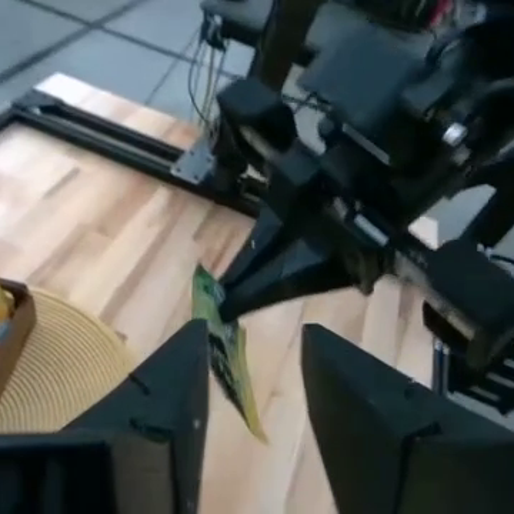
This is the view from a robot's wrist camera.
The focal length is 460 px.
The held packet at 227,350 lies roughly 10.9 cm from the fingertips.
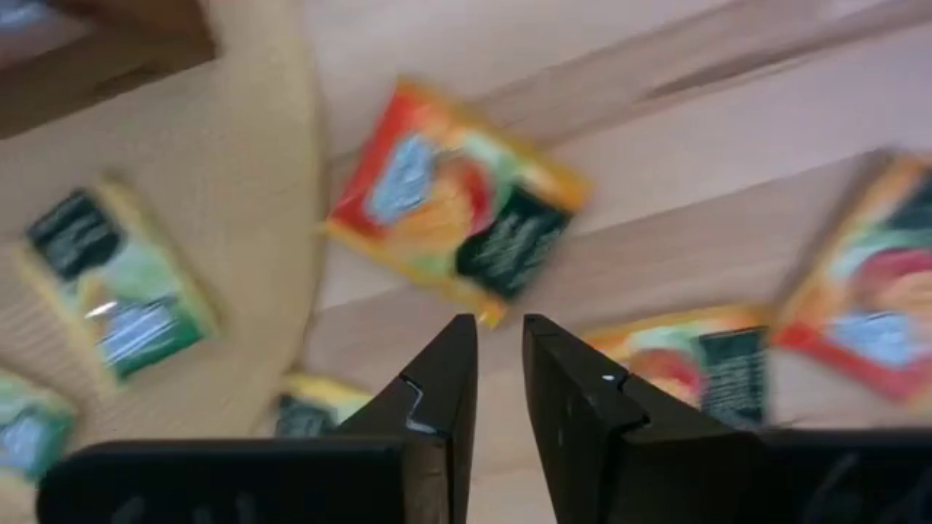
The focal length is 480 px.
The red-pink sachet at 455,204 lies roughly 7.2 cm from the fingertips.
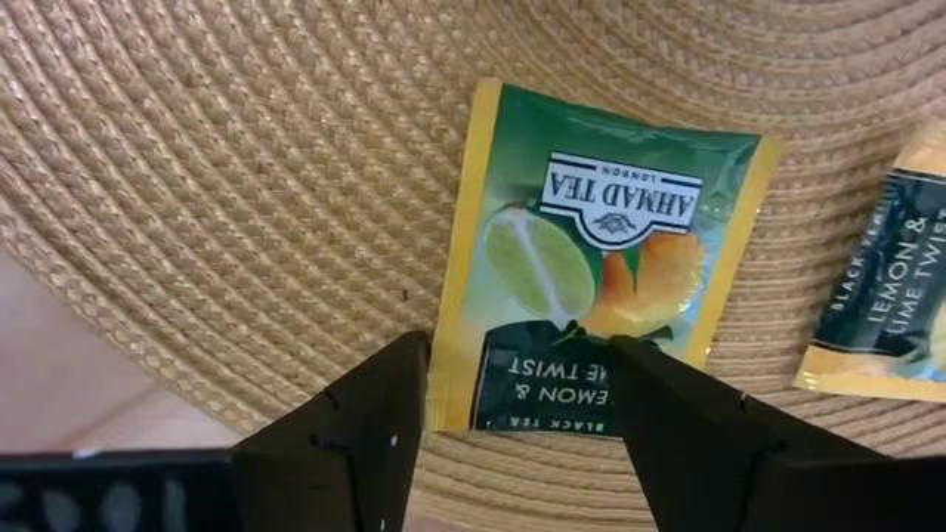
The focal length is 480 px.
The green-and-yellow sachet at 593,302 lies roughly 2.0 cm from the fingertips.
